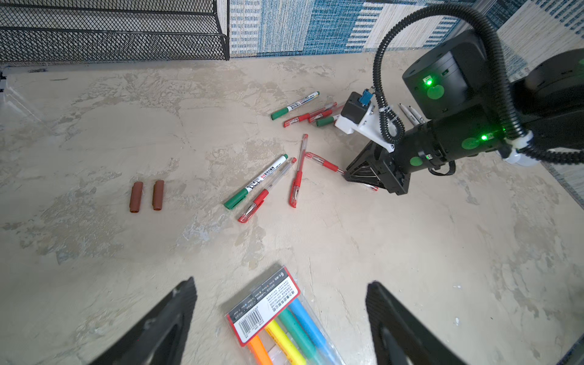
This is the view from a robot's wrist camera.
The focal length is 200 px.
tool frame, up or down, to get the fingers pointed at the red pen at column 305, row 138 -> down
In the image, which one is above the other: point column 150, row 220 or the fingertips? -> point column 150, row 220
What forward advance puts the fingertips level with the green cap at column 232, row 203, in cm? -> roughly 21 cm
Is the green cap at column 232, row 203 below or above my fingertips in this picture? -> above
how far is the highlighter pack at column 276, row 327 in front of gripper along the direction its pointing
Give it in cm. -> roughly 9 cm
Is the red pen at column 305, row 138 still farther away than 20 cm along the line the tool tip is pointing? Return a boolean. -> true
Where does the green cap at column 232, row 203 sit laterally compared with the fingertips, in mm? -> left 72 mm
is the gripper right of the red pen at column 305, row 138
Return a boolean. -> false
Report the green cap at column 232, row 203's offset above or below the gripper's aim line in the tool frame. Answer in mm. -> down 90 mm
